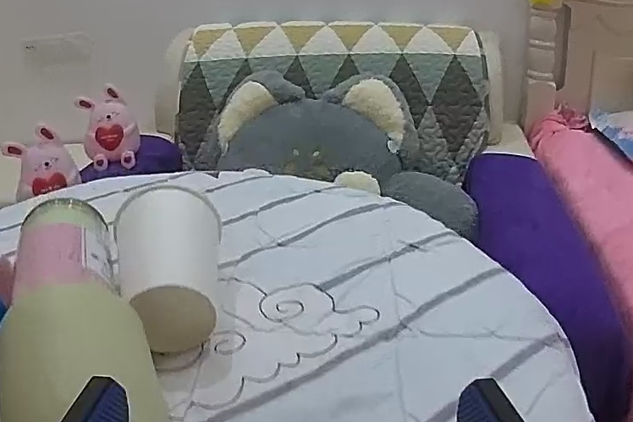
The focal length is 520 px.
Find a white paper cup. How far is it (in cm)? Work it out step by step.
Pixel: (165, 225)
Opposite edges: (118, 268), (217, 268)
Span in the image = 217 − 118 = 99 px
Real span ≈ 5.7 cm
Distance = focal length × real span ÷ span in the image = 520 × 5.7 ÷ 99 = 29.9 cm
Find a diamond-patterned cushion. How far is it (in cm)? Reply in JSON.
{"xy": [437, 65], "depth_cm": 98.0}
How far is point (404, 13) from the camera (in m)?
1.089
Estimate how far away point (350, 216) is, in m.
0.420
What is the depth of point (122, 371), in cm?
19.6
